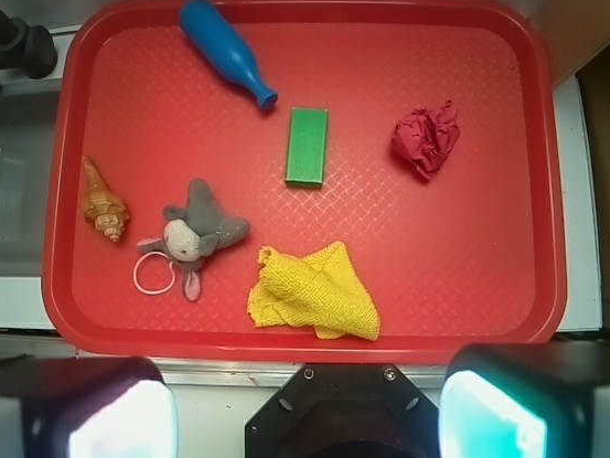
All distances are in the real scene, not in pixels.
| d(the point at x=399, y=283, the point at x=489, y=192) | 4.2 inches |
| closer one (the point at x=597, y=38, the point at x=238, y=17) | the point at x=597, y=38 |
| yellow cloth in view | yes |
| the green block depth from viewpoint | 11.4 inches |
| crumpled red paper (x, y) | x=427, y=139 |
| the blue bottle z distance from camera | 11.4 inches |
